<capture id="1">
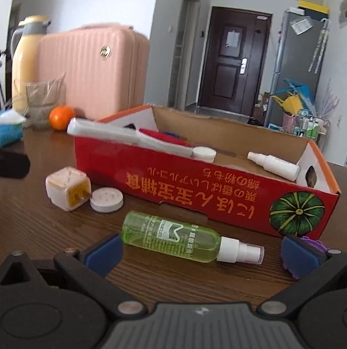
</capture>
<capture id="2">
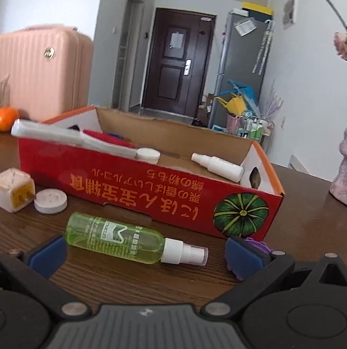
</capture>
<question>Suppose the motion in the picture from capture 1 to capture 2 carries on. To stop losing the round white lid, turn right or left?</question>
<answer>left</answer>
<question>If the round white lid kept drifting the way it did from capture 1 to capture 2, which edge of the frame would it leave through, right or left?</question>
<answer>left</answer>
